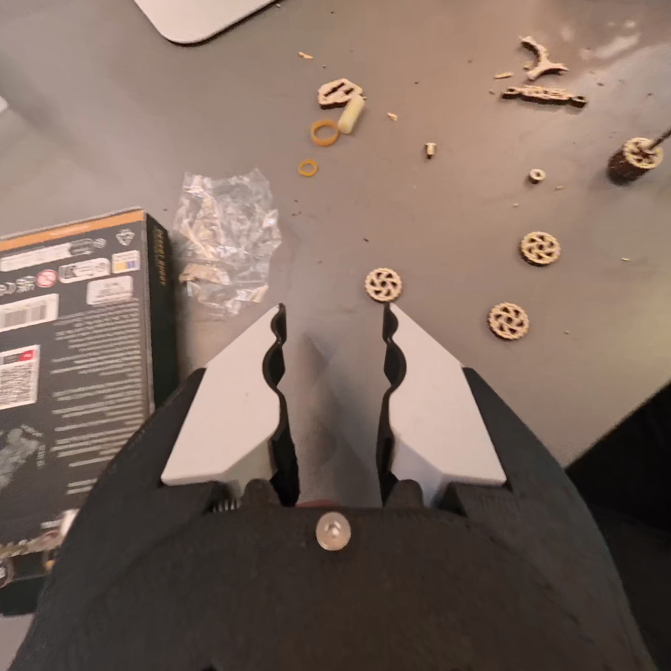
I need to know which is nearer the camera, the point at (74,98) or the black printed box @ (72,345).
black printed box @ (72,345)
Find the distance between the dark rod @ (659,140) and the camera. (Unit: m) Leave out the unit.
0.159
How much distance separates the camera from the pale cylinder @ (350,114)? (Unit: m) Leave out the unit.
0.197
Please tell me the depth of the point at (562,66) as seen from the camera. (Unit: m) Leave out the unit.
0.202
